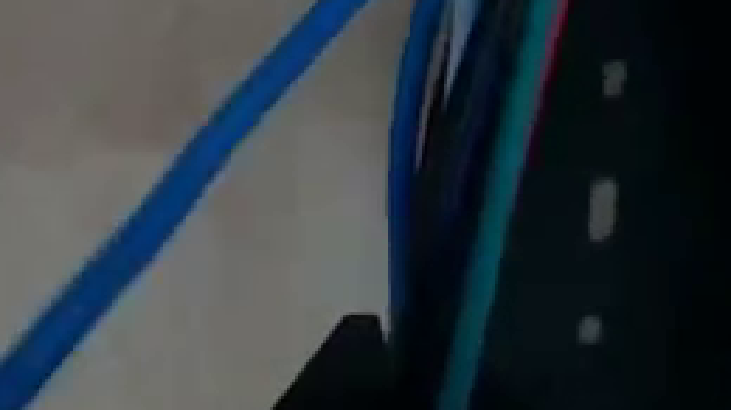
### Of the surface at (201, 349) and the surface at (634, 192), which sits deeper in the scene?
The surface at (201, 349) is deeper.

### how about the surface at (82, 85), is it farther than 8 centimetres from the camera
(yes/no)
Yes

### Please determine how far apart the surface at (634, 192) and the surface at (127, 335) are.
Around 10.9 centimetres.

